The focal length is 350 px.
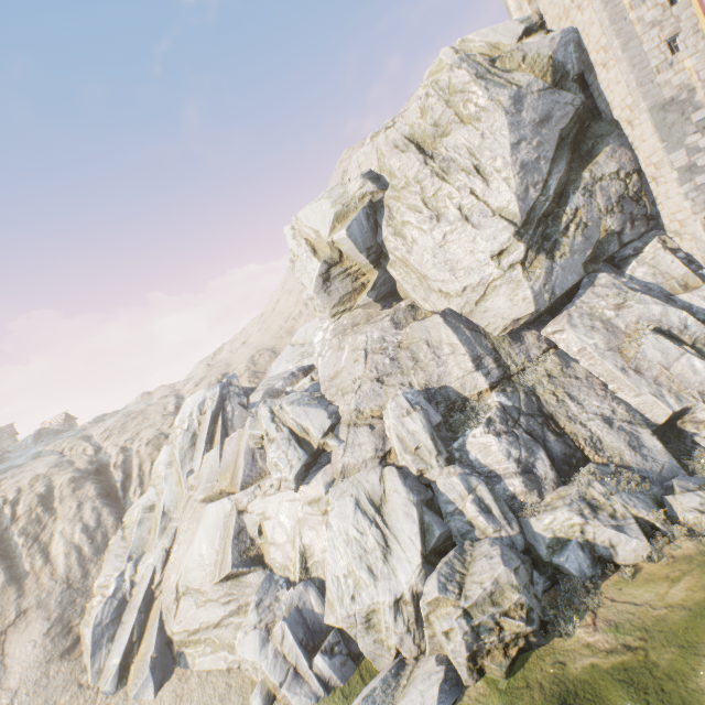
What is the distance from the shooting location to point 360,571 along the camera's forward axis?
13453 mm

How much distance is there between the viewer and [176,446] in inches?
979

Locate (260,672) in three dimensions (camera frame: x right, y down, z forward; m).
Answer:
(-3.57, 12.43, 13.70)

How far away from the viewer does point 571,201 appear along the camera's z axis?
17.5m

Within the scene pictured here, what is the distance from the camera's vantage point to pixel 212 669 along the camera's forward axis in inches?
600

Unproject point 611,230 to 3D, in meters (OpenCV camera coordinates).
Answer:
(13.09, -6.14, 17.78)

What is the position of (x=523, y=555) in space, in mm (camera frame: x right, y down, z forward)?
(6059, 7189, 12469)

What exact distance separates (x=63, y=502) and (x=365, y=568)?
27.8 metres

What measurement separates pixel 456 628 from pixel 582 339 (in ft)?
43.5

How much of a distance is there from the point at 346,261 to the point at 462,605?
19.7 m

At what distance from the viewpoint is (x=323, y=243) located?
80.8 ft

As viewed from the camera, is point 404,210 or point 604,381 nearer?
point 604,381

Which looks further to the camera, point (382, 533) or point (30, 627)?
point (30, 627)

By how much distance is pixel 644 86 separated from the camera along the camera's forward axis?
15.9 metres

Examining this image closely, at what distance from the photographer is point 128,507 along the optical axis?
2731cm

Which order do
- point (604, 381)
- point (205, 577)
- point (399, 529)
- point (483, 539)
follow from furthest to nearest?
1. point (205, 577)
2. point (604, 381)
3. point (399, 529)
4. point (483, 539)

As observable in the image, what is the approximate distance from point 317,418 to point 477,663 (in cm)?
1208

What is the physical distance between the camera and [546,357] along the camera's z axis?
687 inches

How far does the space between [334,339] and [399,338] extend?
5.22m

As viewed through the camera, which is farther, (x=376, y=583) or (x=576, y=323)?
(x=576, y=323)

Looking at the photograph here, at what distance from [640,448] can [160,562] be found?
24.7 meters

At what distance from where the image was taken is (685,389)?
47.9 feet

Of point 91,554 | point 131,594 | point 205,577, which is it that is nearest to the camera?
point 205,577
